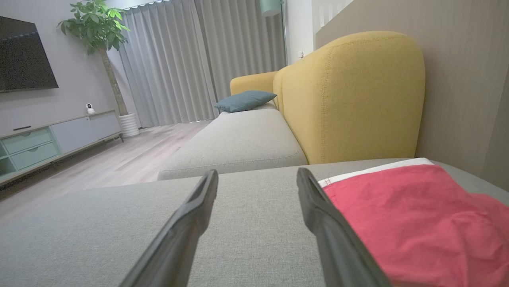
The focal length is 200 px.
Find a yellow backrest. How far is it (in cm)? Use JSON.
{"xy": [352, 99], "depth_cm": 53.5}
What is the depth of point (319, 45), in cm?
157.2
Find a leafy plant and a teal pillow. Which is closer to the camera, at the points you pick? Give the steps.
Leafy plant: at (94, 26), depth ~ 262.8 cm
Teal pillow: at (244, 101), depth ~ 176.3 cm
Comparison: 176.3 < 262.8
Closer: teal pillow
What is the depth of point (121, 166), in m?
1.898
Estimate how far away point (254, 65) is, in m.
3.598
